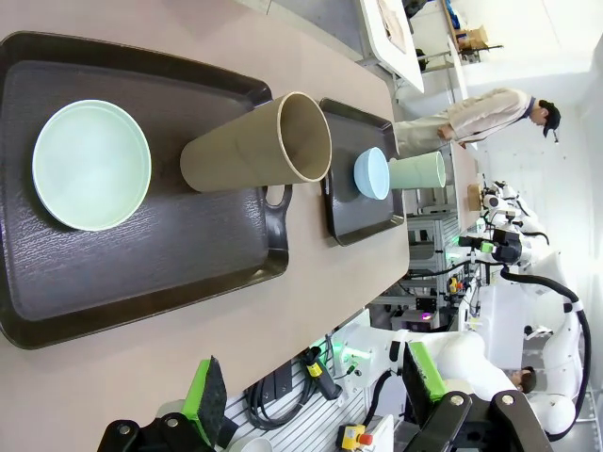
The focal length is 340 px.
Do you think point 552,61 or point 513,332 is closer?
point 513,332

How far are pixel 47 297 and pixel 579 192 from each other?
6.13m

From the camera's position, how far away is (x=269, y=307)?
1.759 feet

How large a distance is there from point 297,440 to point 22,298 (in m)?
0.81

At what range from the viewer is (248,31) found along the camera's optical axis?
1.693 ft

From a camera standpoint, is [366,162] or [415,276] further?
[415,276]

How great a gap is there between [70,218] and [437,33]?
5506 mm

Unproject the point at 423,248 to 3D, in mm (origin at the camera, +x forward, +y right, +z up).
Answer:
(2699, 1057, -123)

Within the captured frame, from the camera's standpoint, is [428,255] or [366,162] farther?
[428,255]

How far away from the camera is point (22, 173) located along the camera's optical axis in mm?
232

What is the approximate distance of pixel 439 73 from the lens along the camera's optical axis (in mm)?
3859

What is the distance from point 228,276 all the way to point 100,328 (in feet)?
0.64

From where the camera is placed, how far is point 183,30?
1.300 feet

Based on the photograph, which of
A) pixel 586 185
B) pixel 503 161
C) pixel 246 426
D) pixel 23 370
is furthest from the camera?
pixel 503 161

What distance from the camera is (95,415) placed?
0.901 ft

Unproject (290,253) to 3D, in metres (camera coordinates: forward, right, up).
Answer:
(0.576, -0.009, -0.035)

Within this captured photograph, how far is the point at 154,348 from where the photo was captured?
35.2 centimetres

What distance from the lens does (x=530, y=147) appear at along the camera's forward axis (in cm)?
456.9

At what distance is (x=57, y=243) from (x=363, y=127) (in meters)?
0.72

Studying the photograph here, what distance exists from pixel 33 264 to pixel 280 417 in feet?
2.25

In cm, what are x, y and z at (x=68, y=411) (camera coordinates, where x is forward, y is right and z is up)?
(24.9, -22.3, -17.5)

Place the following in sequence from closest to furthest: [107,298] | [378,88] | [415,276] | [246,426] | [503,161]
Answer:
1. [107,298]
2. [246,426]
3. [378,88]
4. [415,276]
5. [503,161]

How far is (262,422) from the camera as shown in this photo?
685 millimetres
